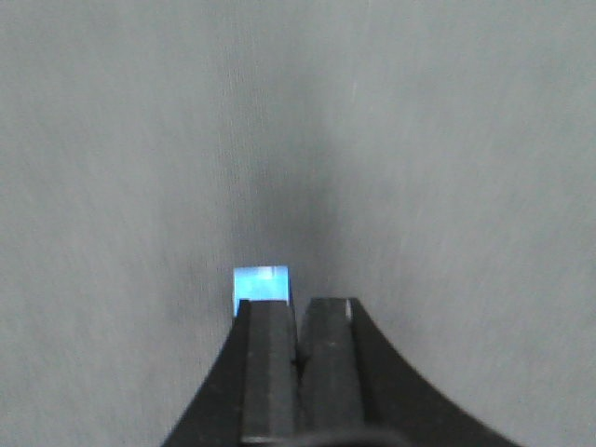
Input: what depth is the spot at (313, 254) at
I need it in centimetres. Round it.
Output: About 30 centimetres.
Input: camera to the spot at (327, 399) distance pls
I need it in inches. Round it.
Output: About 3 inches.
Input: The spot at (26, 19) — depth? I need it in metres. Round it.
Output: About 0.34 metres.
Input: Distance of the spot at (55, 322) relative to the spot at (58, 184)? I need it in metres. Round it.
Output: About 0.09 metres.
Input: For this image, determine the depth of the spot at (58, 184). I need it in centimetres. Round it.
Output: About 31 centimetres.
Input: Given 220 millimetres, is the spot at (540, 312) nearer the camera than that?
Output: No.
